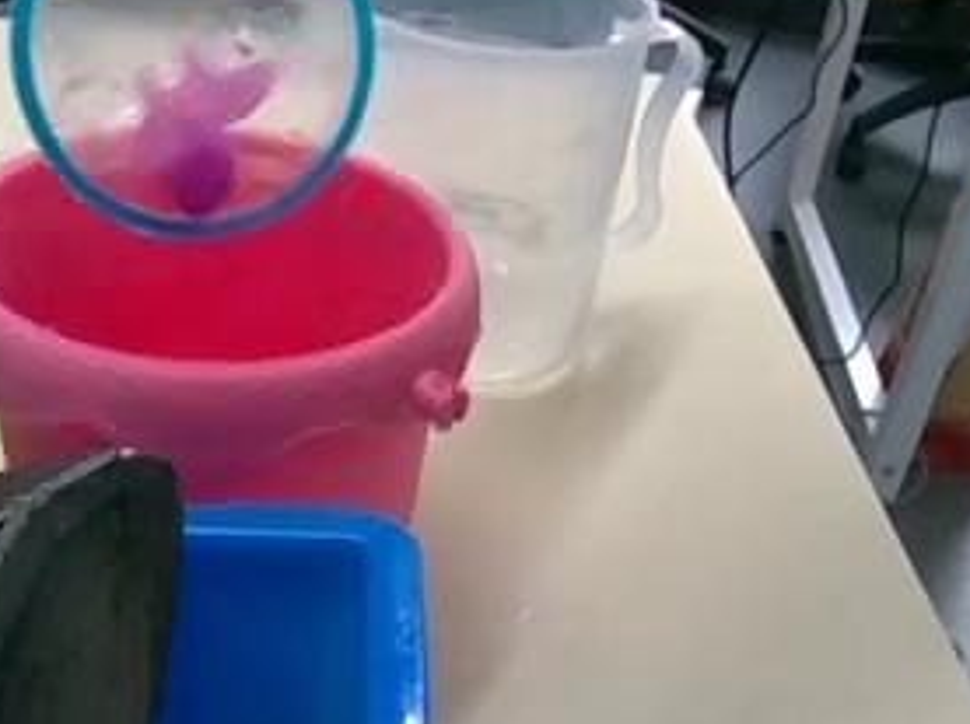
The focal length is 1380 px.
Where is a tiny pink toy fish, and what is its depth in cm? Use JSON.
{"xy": [187, 145], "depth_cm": 26.9}
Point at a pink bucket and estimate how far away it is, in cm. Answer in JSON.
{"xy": [271, 400], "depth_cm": 25.0}
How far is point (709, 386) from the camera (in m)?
0.452
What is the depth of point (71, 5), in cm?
24.9
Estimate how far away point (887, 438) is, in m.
1.463
